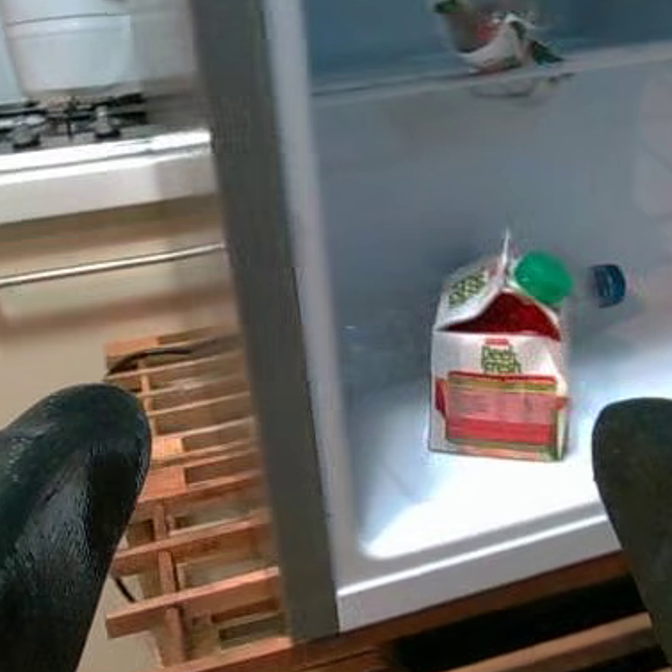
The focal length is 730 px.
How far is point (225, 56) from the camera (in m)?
0.23
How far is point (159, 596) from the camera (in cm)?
36.8
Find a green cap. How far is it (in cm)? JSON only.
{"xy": [542, 277], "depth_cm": 36.1}
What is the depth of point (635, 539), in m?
0.09
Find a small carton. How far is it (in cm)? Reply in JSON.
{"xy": [498, 362], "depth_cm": 35.8}
